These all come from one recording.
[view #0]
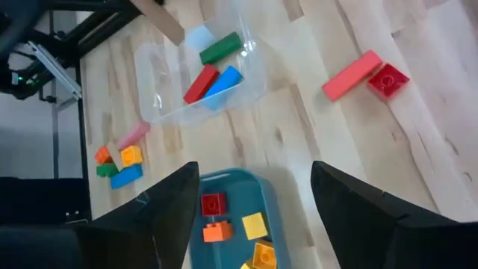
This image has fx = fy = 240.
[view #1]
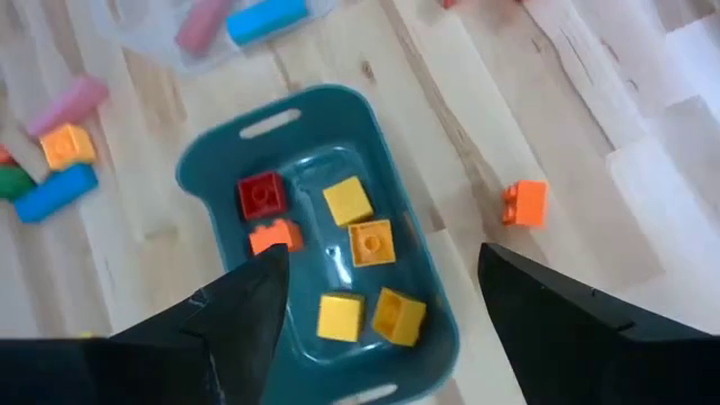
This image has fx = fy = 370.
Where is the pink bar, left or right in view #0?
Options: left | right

right

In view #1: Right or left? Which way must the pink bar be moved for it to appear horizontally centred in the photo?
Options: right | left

right

